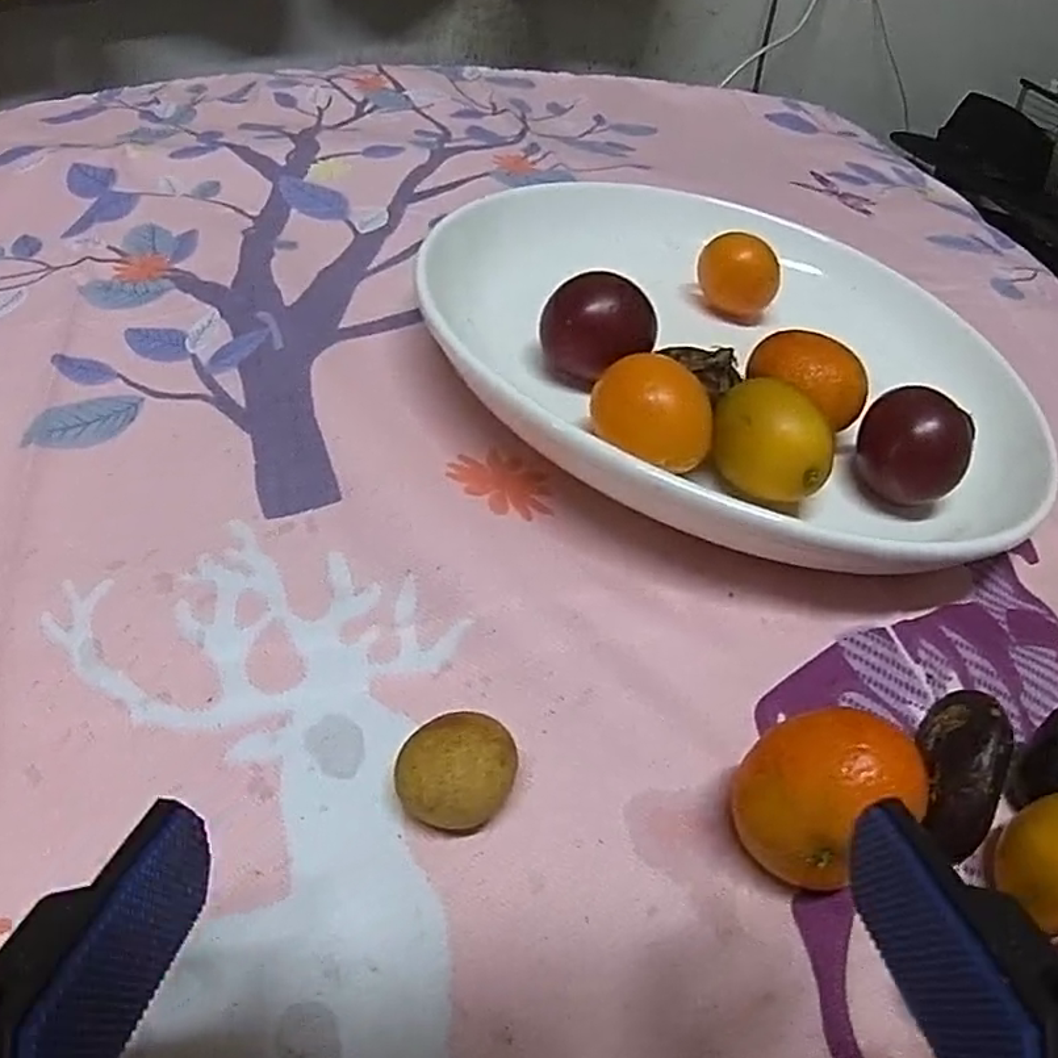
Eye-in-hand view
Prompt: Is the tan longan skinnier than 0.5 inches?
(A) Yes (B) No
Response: B

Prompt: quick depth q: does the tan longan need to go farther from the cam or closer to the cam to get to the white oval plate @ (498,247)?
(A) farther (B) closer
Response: A

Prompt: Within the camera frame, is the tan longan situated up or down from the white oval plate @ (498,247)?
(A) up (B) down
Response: B

